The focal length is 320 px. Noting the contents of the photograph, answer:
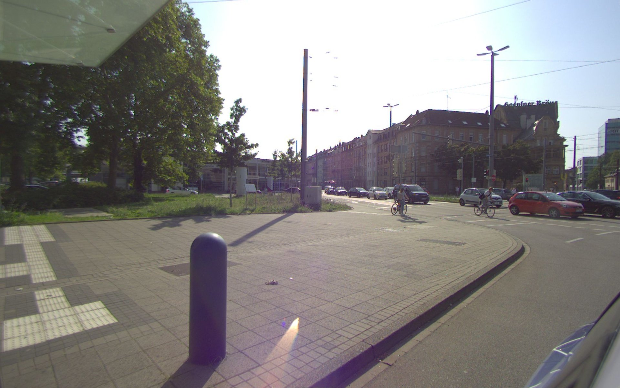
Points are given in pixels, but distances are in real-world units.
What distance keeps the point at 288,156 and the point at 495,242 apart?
2156 cm

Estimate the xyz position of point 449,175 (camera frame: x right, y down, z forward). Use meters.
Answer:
(33.30, -3.28, 73.98)

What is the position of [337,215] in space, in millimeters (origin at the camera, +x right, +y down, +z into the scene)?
(1611, 1235, 16191)

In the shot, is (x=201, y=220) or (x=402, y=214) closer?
(x=201, y=220)

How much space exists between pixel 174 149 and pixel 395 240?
21171mm

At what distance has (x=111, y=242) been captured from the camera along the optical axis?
25.2 ft

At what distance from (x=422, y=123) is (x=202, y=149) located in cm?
5583

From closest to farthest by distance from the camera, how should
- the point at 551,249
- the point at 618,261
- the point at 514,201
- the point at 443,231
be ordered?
the point at 618,261
the point at 551,249
the point at 443,231
the point at 514,201

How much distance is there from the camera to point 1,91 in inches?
430

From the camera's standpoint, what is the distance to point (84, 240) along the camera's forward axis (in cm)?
775

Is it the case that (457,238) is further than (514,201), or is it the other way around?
(514,201)

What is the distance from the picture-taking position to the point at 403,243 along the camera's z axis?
27.5 feet

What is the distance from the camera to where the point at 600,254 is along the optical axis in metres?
7.49

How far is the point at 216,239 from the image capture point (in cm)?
869

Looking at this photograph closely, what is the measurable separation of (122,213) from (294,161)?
17841 millimetres

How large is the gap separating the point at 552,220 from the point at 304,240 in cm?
1363

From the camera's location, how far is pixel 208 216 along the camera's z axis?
13.1 m

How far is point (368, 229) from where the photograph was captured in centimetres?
1157

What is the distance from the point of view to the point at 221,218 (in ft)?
42.1

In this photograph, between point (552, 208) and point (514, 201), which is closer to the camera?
point (552, 208)

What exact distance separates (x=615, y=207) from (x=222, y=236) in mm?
21359

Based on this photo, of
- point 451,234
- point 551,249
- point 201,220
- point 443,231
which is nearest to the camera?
point 551,249

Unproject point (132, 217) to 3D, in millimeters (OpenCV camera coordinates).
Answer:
(-6386, 951, 11836)
